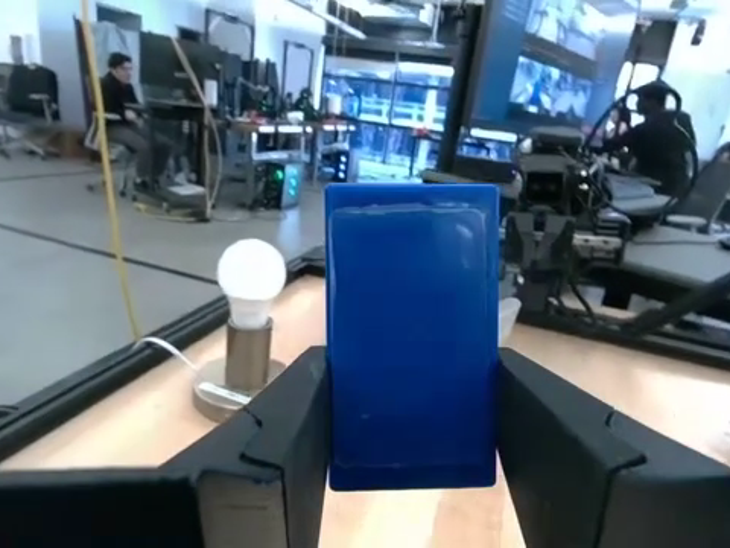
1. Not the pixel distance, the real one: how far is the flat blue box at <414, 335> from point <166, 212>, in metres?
4.44 m.
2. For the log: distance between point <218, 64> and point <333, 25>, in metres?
1.54 m.
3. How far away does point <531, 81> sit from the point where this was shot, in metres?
1.15 m.
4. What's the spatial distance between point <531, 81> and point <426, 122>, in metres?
3.91 m.
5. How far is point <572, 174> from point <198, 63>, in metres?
3.93 m.
